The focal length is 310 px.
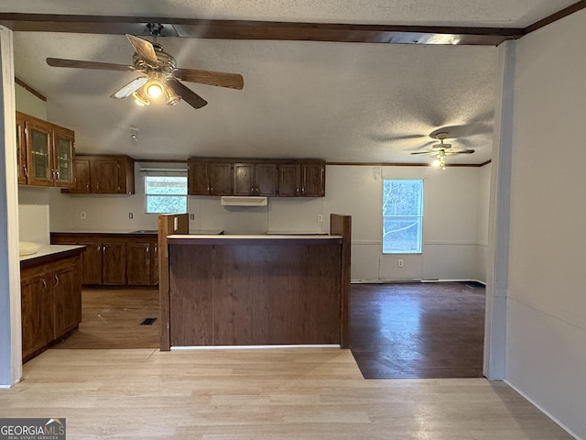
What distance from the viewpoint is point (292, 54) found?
2.84m

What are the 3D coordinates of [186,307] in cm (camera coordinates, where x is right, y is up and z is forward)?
(-97, -80, 285)

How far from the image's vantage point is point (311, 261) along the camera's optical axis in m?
2.90

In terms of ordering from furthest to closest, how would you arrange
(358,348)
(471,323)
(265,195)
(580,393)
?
1. (265,195)
2. (471,323)
3. (358,348)
4. (580,393)

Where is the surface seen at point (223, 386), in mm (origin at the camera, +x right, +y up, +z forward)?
(-502, -1207, 2271)

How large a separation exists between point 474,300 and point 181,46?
16.4ft

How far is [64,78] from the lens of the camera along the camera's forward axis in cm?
321

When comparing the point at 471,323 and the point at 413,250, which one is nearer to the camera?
the point at 471,323

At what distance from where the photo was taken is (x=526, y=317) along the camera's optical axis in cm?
219

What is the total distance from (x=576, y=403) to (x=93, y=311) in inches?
185

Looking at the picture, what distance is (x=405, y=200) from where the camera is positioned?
593 centimetres

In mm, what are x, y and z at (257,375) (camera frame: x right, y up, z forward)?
(-273, -1203, 2424)

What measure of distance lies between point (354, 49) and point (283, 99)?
106cm

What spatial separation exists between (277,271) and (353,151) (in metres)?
3.02

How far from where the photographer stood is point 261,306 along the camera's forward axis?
2896 millimetres

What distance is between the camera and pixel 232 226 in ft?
18.9

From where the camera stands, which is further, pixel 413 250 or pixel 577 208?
pixel 413 250

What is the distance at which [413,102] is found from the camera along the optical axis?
11.6 ft

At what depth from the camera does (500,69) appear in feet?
7.71

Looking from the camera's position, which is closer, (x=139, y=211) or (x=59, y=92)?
(x=59, y=92)

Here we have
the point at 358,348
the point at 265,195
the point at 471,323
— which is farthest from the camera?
the point at 265,195

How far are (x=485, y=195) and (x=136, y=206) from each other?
636cm

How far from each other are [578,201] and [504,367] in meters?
1.37
